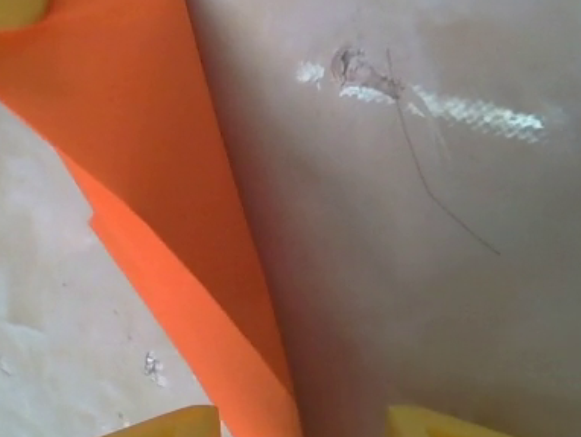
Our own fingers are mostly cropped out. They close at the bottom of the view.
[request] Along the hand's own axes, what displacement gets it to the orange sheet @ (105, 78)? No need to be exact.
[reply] 3 centimeters left / 5 centimeters up / 4 centimeters forward.
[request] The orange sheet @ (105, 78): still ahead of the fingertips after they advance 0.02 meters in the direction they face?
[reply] Yes.
